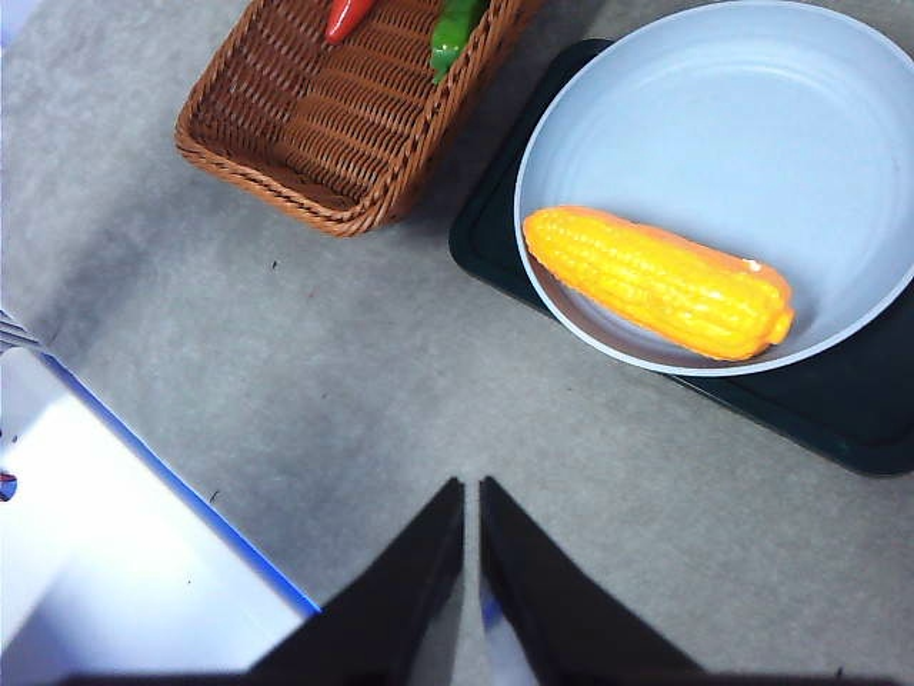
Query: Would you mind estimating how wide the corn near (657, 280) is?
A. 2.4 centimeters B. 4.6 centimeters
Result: B
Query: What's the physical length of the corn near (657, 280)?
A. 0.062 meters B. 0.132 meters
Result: B
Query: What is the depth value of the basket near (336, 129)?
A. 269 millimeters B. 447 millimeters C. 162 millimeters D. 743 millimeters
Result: B
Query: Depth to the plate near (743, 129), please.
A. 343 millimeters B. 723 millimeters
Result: A
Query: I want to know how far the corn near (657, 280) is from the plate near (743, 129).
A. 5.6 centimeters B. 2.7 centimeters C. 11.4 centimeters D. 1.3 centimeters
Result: C
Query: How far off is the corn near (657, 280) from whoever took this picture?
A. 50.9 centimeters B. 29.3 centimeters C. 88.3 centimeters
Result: B
